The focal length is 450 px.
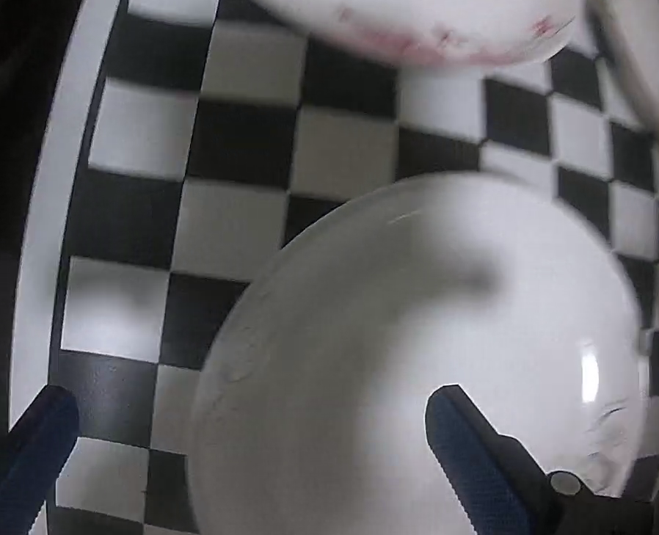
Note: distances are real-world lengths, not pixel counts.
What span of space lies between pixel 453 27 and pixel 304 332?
14.4 cm

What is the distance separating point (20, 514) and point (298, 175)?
0.135m

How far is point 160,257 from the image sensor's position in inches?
5.87

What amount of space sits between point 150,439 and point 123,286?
0.058 meters

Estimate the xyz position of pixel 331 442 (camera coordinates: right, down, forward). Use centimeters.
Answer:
(0.2, 6.1, 14.7)

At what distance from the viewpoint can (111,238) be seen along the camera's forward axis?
0.146m

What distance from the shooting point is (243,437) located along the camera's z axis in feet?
0.461

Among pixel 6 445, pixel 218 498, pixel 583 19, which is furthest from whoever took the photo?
pixel 583 19

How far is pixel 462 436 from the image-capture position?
0.090m

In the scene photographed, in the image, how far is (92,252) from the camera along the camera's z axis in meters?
0.144

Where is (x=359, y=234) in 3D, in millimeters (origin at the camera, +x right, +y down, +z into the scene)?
(10, -11, 146)

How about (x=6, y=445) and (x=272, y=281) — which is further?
(x=272, y=281)

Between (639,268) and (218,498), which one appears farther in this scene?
(639,268)

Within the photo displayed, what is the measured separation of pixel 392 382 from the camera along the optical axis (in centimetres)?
15.2

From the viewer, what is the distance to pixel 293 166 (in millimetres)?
158

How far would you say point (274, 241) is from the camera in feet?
0.510

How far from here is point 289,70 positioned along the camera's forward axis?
158 mm

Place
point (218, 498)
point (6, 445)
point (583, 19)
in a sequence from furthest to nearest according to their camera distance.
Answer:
point (583, 19) → point (218, 498) → point (6, 445)

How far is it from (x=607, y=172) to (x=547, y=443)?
0.128 metres

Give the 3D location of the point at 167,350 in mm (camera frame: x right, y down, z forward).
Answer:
(-57, 30, 148)

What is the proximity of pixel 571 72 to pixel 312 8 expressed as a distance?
0.130 meters

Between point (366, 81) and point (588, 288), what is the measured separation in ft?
0.404
